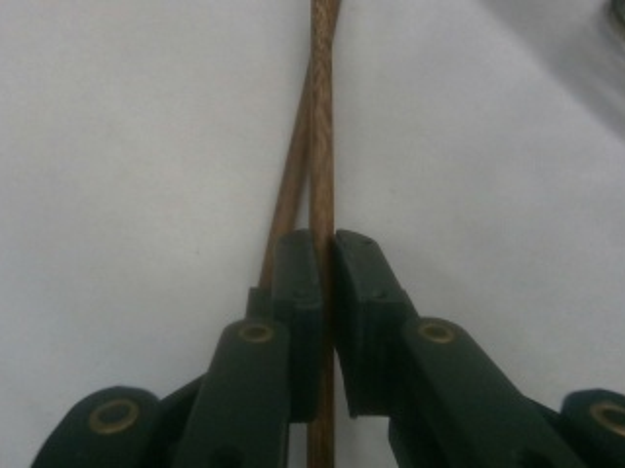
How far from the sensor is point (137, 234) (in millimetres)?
116

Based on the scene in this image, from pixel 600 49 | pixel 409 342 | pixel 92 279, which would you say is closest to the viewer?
pixel 409 342

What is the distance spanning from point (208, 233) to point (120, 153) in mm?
36

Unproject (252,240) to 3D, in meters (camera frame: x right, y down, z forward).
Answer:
(-0.017, 0.002, 0.118)

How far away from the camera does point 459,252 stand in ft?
0.40

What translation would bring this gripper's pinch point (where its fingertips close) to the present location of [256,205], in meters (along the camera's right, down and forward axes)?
(-0.017, -0.015, 0.007)

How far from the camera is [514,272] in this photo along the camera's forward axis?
4.76 inches

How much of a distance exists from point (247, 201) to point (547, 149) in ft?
0.29

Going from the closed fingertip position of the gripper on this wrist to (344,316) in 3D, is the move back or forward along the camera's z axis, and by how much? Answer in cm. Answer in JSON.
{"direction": "back", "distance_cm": 3.3}

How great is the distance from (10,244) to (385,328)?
0.11 meters

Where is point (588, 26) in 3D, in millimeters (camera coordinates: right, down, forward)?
(85, -64, 136)

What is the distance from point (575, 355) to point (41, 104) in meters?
0.17

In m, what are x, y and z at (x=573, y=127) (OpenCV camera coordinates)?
(0.077, -0.031, 0.130)

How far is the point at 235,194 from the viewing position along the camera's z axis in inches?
4.73

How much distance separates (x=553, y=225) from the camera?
0.12 metres

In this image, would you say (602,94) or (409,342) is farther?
(602,94)

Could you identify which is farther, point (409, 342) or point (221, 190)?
point (221, 190)

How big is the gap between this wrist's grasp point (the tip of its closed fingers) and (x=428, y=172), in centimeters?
4.2

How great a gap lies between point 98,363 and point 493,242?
11.3 centimetres

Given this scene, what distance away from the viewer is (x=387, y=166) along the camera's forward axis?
0.12 meters

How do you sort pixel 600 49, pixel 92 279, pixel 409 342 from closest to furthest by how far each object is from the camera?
pixel 409 342, pixel 92 279, pixel 600 49

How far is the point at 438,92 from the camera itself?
0.13 meters

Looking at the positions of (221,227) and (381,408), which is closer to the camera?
(381,408)

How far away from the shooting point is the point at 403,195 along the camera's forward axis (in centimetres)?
12.3

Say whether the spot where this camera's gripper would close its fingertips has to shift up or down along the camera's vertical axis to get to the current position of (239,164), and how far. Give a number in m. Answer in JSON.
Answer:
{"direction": "up", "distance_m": 0.027}

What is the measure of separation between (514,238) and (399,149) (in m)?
0.04

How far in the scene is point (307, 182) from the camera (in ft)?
0.40
